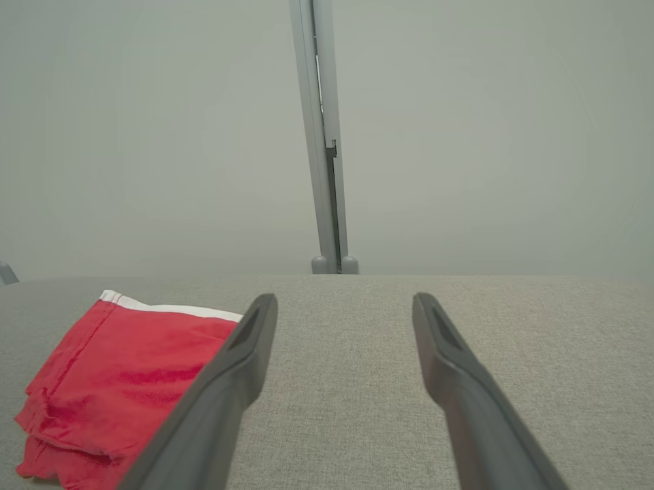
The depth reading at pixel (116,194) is 33 in.
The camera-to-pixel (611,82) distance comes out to 22 in.
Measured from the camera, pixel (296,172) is 29 in away.
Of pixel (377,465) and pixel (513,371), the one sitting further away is pixel (513,371).
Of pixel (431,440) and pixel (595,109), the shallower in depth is pixel (431,440).
